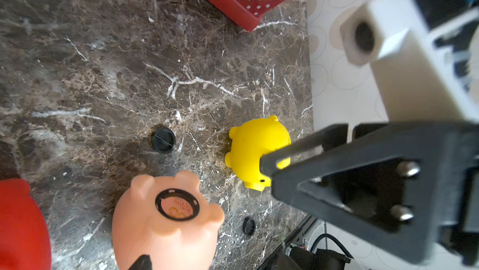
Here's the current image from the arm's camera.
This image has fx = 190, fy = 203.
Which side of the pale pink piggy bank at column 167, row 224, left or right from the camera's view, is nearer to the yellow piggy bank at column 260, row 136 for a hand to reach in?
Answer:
right
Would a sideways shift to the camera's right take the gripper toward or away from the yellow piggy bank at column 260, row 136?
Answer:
toward
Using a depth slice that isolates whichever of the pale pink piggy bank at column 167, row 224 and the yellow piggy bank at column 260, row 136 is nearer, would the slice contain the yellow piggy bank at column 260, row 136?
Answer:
no
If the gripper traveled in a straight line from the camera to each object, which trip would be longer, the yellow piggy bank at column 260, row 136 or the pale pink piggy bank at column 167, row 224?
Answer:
the yellow piggy bank
